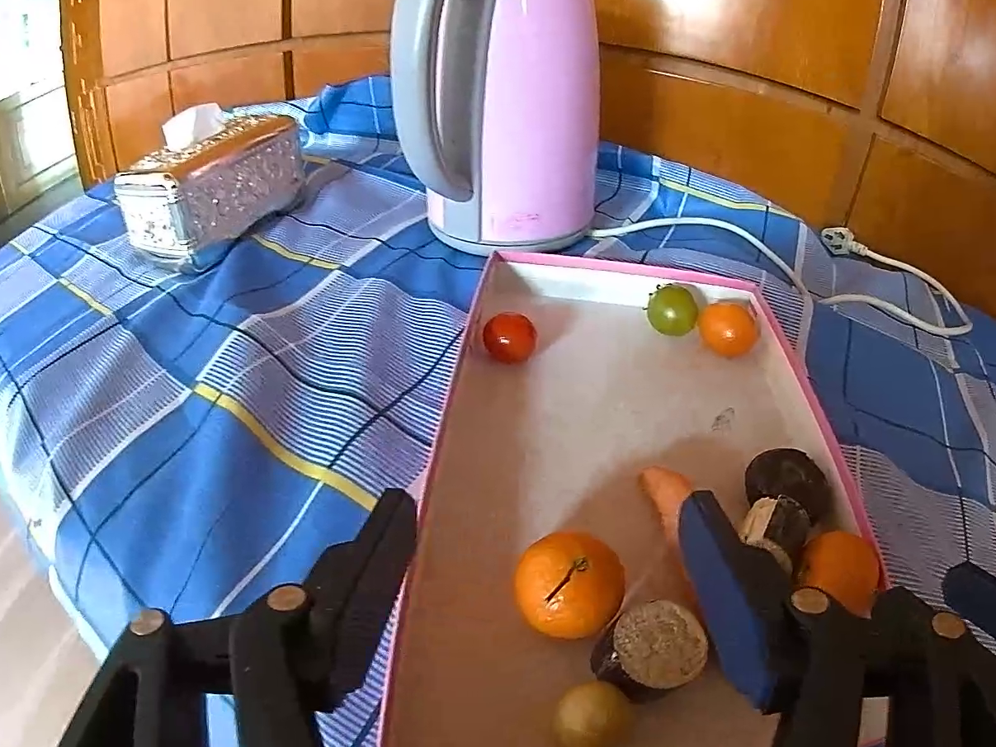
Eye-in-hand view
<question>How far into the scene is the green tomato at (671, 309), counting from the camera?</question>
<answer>31.3 cm</answer>
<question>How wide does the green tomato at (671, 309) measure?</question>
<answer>3.4 cm</answer>
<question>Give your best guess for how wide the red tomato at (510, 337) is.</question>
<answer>3.2 cm</answer>
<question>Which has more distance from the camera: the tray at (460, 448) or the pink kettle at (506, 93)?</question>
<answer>The pink kettle</answer>
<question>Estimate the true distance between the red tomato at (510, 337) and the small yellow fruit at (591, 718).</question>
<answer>19.8 cm</answer>
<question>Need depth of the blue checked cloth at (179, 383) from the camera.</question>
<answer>25.9 cm</answer>
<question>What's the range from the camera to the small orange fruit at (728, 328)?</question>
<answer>30.4 cm</answer>
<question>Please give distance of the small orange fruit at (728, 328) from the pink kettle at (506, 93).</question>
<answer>21.5 cm</answer>
